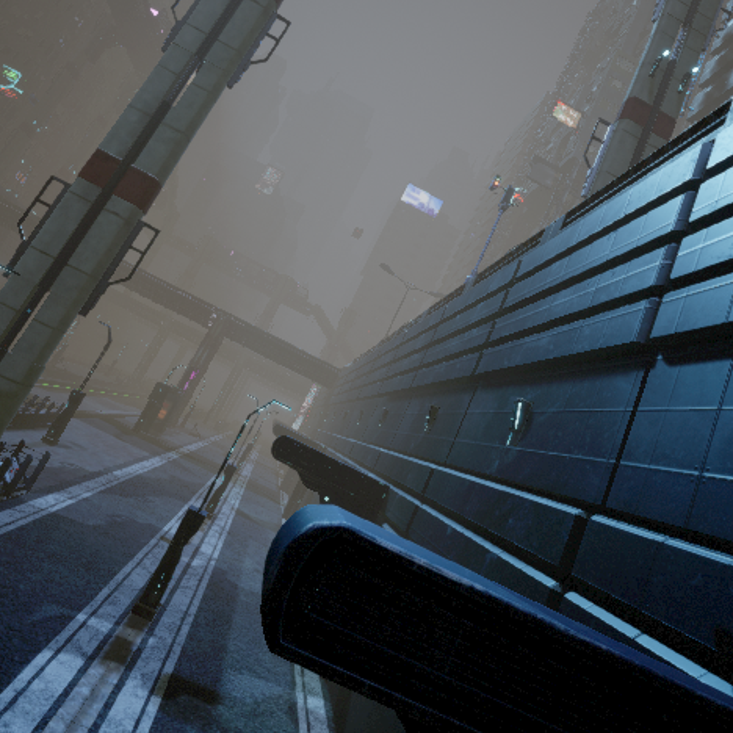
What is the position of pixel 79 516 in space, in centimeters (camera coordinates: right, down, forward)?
(-890, 454, 1589)

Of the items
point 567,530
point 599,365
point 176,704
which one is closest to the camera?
point 567,530

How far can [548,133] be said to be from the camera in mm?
63682

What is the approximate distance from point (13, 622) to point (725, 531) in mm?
11207

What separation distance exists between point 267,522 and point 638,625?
25234 millimetres

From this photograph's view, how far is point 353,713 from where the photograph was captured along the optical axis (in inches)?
429

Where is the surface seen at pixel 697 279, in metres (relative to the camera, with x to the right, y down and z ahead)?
(4.30, -1.16, 6.47)

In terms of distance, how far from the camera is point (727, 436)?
17.2ft

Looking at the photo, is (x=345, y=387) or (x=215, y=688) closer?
(x=215, y=688)

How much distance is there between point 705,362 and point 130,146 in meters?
16.3

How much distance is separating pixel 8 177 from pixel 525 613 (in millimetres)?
84172

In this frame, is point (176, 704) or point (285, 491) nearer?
point (176, 704)

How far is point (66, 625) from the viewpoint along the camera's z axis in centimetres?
1018

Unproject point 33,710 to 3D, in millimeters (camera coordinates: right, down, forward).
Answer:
(-4906, 5010, 7813)

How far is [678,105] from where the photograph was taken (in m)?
19.2

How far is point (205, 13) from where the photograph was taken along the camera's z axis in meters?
16.0

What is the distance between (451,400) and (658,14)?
760 inches

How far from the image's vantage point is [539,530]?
7.20m

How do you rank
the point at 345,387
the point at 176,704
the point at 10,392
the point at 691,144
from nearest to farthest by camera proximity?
the point at 691,144 → the point at 176,704 → the point at 10,392 → the point at 345,387

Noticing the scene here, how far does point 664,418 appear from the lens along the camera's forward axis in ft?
20.2

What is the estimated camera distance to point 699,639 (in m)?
4.42

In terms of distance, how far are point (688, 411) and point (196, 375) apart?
45.2 m

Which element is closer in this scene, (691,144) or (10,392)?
(691,144)
